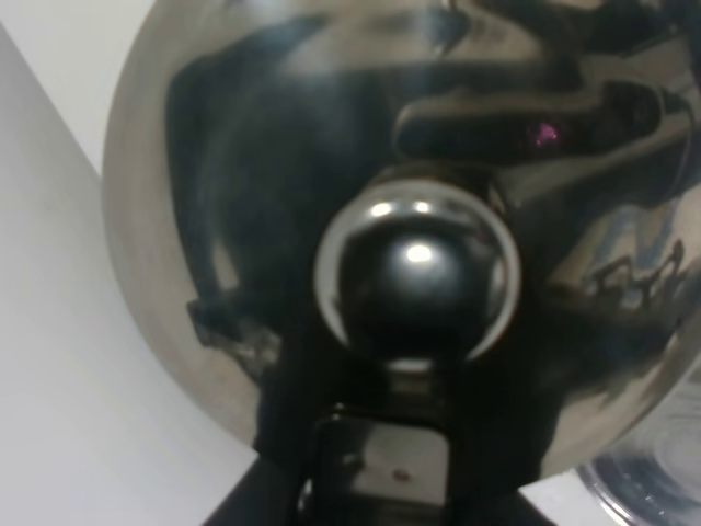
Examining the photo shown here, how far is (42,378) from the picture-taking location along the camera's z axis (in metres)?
0.403

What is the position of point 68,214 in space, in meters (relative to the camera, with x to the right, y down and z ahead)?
(-0.171, -0.027, 0.410)

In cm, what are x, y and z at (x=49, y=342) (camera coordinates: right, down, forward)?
(-18.0, 5.0, 40.5)

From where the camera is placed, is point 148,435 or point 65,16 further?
point 148,435

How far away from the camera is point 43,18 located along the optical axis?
35.0 cm

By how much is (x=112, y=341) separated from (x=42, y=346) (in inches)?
1.69

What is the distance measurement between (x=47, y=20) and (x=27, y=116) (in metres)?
0.066

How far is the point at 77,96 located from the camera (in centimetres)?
37.8

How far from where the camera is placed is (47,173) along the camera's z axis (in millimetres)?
400

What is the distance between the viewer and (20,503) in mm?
394

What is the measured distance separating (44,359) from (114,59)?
7.30 inches

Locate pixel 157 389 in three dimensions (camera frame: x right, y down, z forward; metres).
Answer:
(-0.129, 0.088, 0.453)

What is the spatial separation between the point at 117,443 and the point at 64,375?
0.059 m

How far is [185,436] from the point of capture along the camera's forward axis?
469 mm

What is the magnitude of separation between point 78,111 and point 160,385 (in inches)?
7.30

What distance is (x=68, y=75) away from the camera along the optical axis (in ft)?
1.211

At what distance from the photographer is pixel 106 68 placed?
34.4 centimetres

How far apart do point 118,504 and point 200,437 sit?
0.068 metres

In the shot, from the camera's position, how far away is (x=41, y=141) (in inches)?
15.63
